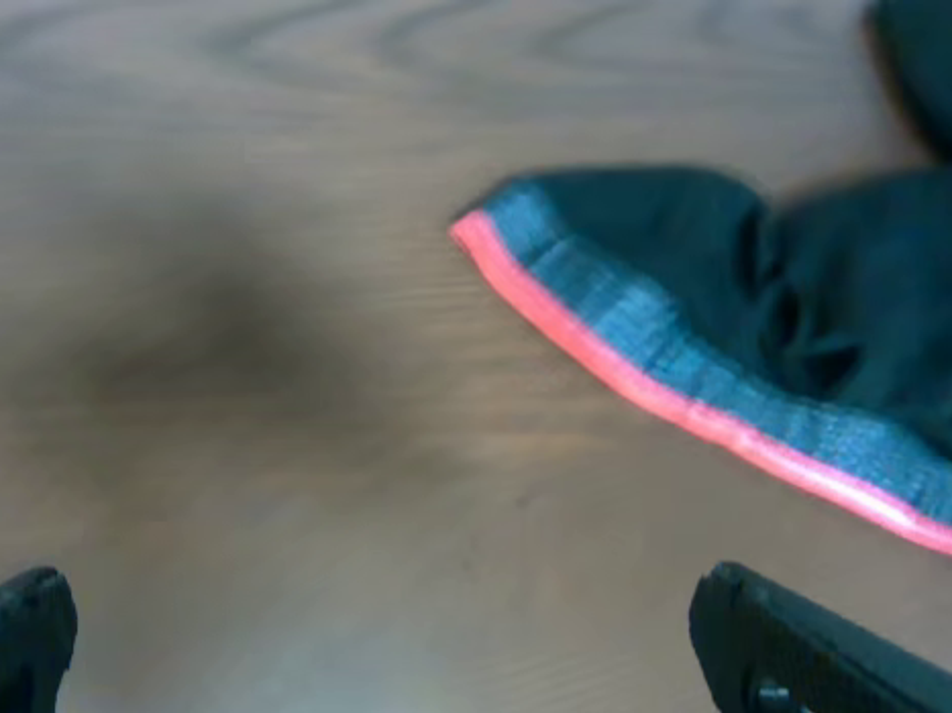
### I want to know how far the black garment at x=859, y=292 is from the camera. Answer in a sentence.
Along the camera's viewing axis, the black garment at x=859, y=292 is 38.7 cm out.

### Looking at the gripper, is the black garment at x=859, y=292 off to its left or its right? Answer in a sentence.
Relative to my fingers, the black garment at x=859, y=292 is on my right.

